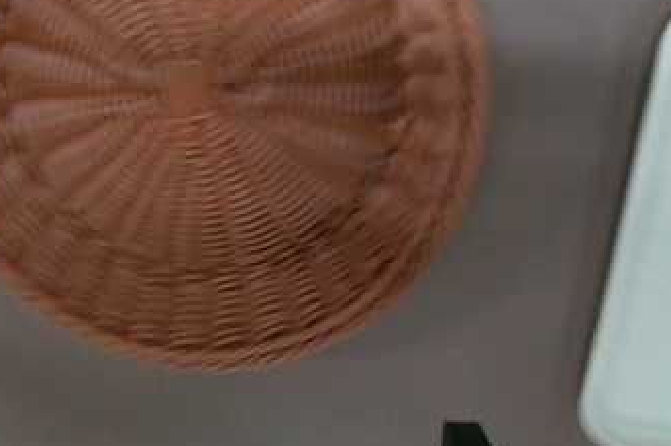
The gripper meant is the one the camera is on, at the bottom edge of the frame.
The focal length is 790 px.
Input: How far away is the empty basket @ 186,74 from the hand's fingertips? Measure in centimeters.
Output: 27.7
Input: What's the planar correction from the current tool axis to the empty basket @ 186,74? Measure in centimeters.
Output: left 3.2 and up 6.2
